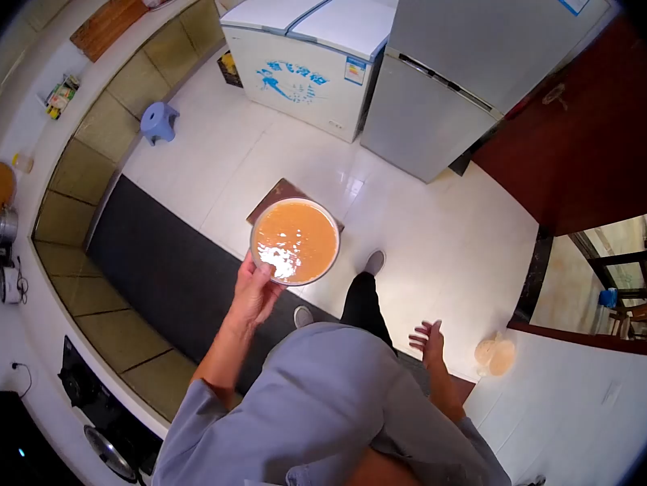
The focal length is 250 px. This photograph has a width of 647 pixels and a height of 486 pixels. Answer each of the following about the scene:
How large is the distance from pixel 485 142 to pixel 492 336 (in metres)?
1.350

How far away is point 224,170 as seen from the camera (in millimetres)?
1671

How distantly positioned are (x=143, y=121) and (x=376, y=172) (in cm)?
186.4

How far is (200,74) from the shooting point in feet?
5.295

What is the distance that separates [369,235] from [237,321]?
121.7 cm

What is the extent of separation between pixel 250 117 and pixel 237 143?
0.736 feet

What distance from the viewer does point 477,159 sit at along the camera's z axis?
5.052 feet

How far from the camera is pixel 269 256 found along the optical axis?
0.400 m

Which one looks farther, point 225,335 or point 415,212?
point 415,212

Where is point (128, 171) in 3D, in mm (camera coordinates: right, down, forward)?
(-1700, -628, 1608)

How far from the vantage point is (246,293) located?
383 millimetres

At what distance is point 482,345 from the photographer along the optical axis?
1.404 metres

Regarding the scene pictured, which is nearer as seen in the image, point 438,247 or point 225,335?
point 225,335

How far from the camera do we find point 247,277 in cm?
39.7

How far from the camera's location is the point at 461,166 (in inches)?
60.83

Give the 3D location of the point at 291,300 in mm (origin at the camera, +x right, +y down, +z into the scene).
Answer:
(-198, 354, 1507)

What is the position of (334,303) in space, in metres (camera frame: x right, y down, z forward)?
(0.063, 0.355, 1.442)

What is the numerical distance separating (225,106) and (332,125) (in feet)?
3.070

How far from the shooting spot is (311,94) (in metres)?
1.277

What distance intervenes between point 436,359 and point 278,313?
43.50 inches
